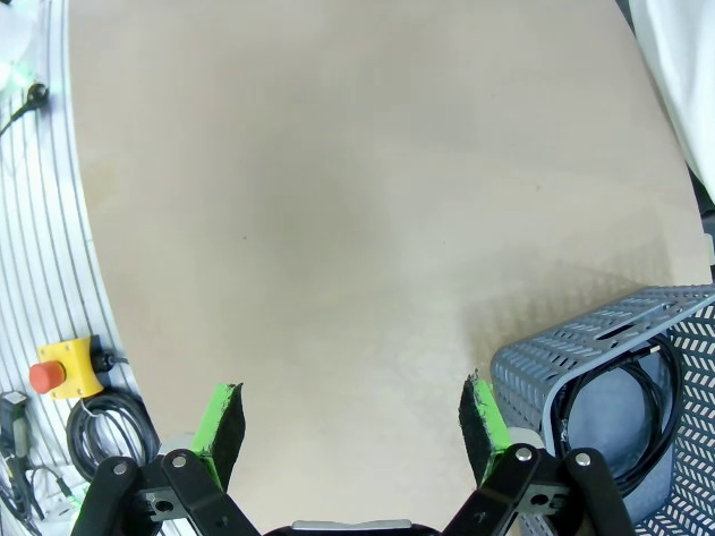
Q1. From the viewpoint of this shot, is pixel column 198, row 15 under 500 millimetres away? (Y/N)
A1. Y.

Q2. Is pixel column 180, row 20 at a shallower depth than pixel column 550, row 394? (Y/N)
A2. N.

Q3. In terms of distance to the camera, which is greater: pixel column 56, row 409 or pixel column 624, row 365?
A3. Pixel column 56, row 409.

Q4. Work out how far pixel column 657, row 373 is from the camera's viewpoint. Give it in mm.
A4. 335 millimetres.

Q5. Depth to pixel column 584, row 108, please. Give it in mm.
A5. 332 millimetres.

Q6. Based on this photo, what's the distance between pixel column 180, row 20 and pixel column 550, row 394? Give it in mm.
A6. 432 millimetres.

